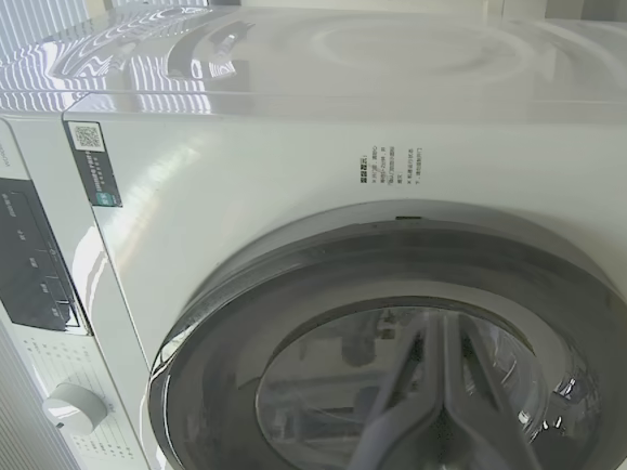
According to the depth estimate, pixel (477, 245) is 38.8 cm from the camera.
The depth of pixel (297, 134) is 40.4 cm.
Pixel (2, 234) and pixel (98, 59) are 17.3 cm apart.
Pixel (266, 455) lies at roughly 58.5 cm from the camera.
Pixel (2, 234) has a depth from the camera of 48.8 cm.
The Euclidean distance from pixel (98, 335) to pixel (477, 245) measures 35.1 cm.
